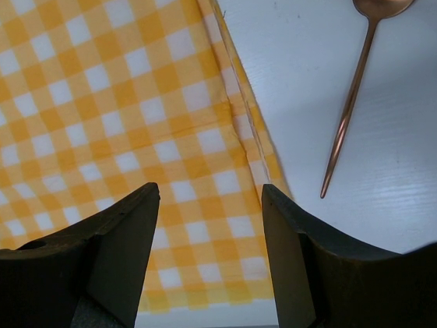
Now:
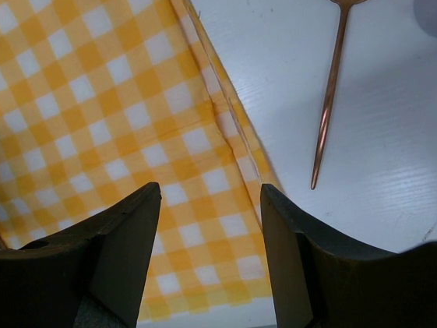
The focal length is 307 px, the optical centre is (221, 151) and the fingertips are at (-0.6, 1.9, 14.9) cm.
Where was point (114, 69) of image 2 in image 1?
[132, 61]
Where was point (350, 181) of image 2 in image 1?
[361, 192]
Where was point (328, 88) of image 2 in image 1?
[348, 98]
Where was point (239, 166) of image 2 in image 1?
[251, 169]
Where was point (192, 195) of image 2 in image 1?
[201, 194]
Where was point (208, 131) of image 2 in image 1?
[224, 132]
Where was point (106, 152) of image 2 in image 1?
[118, 143]
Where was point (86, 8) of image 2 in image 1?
out of view
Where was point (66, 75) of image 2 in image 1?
[82, 63]
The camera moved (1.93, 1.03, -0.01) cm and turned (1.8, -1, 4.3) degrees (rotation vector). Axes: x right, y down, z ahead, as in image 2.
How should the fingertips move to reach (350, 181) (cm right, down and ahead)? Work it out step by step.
In image 1: (361, 192)
Lens distortion: small
Corrected for the turn = (361, 192) rotated by (-1.8, 1, -4.3) degrees = (371, 191)
Shift in x = 371 - 350 = 21 px
Pixels from centre = 371 - 221 = 150 px
Depth = (focal length * move right - pixels from centre * move ahead) / shift = (307 * 1.93 - 150 * (-0.01)) / 21 = (592.51 - (-1.5)) / 21 = 594.01 / 21 = 28.3 cm
Right of the camera: about 12.1 cm
Down from the camera: about 2.8 cm
From the fingertips = (right, down, depth) - fingertips = (12.1, 2.8, 28.3) - (-0.6, 1.9, 14.9) = (12.7, 0.9, 13.4) cm
Is that point where the fingertips would close? no
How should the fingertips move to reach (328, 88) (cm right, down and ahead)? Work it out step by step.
In image 1: (348, 98)
Lens distortion: small
Corrected for the turn = (348, 98) rotated by (-1.8, 1, -4.3) degrees = (350, 98)
Shift in x = 350 - 328 = 22 px
Pixels from centre = 350 - 221 = 129 px
Depth = (focal length * move right - pixels from centre * move ahead) / shift = (307 * 1.93 - 129 * (-0.01)) / 22 = (592.51 - (-1.29)) / 22 = 593.8 / 22 = 27.0 cm
Right of the camera = (x - centre x) * depth / focal length = (328 - 221) * 27.0 / 307 = 9.4 cm
Down from the camera = (y - centre y) * depth / focal length = (88 - 151) * 27.0 / 307 = -5.5 cm
From the fingertips = (right, down, depth) - fingertips = (9.4, -5.5, 27.0) - (-0.6, 1.9, 14.9) = (10.0, -7.4, 12.1) cm
Is that point where the fingertips would close? no
